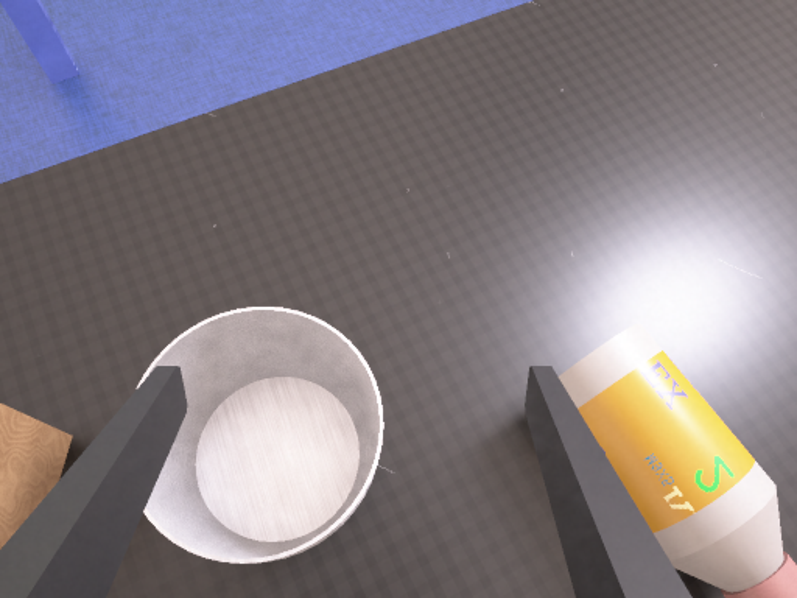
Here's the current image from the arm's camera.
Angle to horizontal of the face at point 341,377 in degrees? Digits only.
81
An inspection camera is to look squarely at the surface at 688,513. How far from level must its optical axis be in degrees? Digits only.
52
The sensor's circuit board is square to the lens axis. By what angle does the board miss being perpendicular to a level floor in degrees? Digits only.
66
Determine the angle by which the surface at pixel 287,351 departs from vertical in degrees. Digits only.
8
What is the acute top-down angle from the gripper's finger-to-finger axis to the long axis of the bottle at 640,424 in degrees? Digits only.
57
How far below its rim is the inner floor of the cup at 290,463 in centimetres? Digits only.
6.5
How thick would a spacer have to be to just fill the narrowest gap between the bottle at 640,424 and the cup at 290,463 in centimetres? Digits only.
7.4
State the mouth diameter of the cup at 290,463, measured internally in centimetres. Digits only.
8.9
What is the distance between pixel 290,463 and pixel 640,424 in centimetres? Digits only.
15.2
